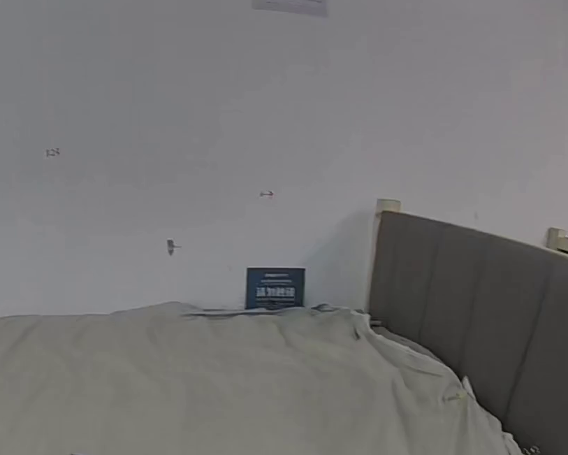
- the spot at pixel (x=354, y=20) z-depth: 115.1 cm
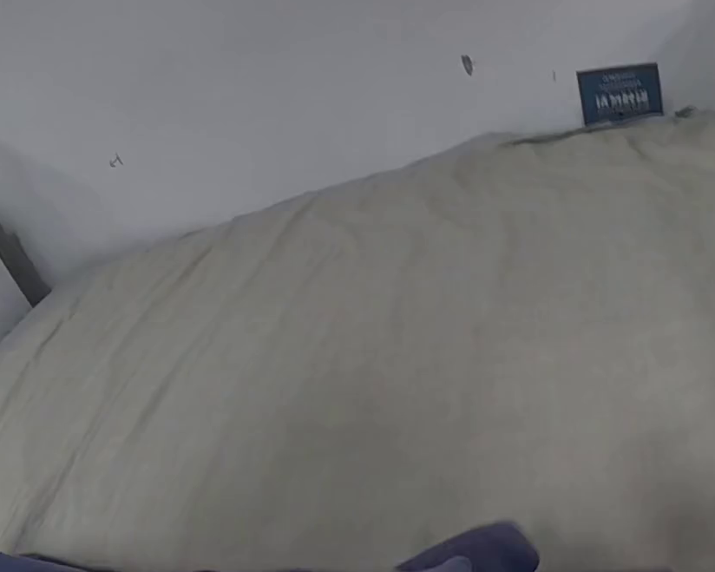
- the spot at pixel (x=614, y=176) z-depth: 63.1 cm
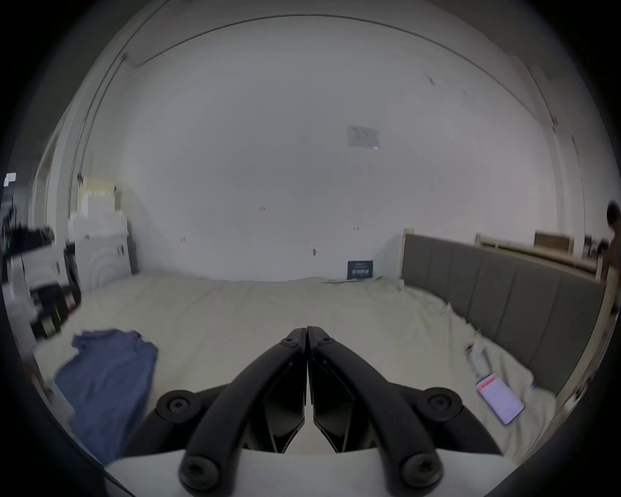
- the spot at pixel (x=179, y=363) z-depth: 36.0 cm
